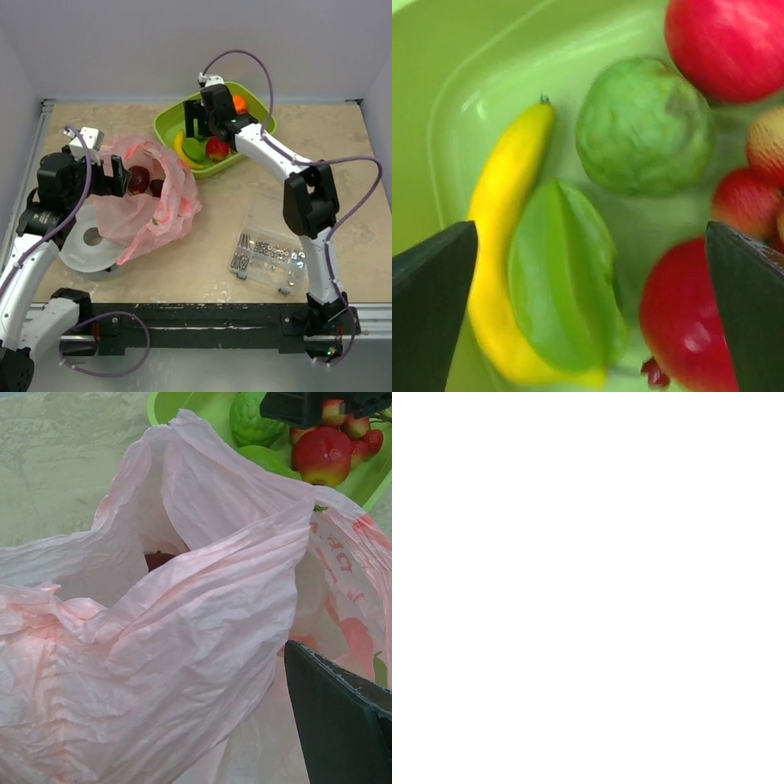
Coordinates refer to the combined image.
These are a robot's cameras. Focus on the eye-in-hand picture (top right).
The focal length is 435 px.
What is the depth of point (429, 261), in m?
0.10
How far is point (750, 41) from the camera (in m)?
0.19
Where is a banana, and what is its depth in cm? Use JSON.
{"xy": [501, 202], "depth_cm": 23.1}
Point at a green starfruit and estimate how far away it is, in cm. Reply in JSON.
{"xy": [565, 277], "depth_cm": 20.7}
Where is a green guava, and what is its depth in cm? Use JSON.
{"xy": [644, 125], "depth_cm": 19.0}
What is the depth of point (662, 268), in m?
0.21
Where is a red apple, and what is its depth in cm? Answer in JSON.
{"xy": [747, 18], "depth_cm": 19.2}
